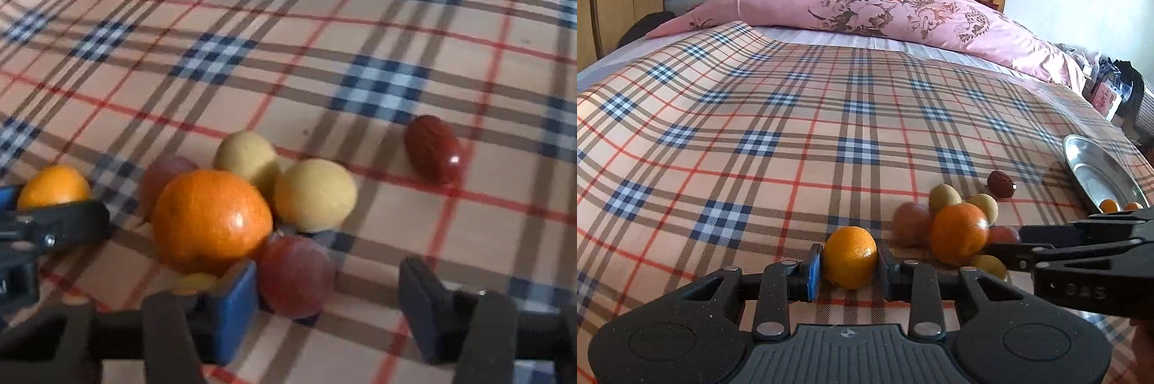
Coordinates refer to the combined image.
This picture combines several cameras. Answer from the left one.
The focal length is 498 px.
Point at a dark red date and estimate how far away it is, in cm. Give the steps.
Pixel: (433, 149)
Opposite edges: (434, 115), (434, 186)
Span in the image = 186 − 115 = 71 px
Physical span ≈ 2.8 cm
Distance from the camera = focal length × physical span / span in the image = 498 × 2.8 / 71 = 19.6 cm
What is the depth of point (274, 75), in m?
0.254
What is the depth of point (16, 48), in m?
0.323
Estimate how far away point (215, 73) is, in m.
0.262
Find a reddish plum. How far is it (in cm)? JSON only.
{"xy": [296, 277], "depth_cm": 15.3}
